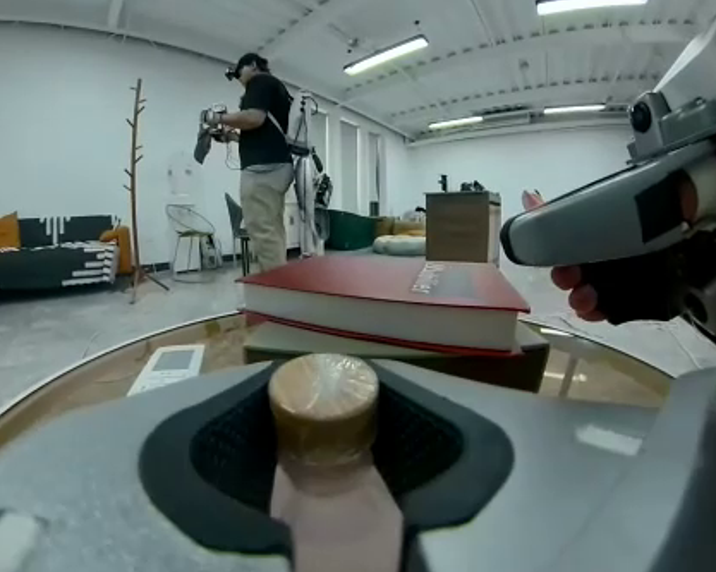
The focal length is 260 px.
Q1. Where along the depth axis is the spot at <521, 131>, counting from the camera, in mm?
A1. 4674

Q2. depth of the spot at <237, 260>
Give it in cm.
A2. 303.6

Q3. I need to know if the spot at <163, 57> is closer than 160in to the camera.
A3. yes

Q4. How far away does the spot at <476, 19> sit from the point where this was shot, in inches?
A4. 76.6

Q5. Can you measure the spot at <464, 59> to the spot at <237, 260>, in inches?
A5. 163.2

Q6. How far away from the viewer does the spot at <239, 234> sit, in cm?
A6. 201.9

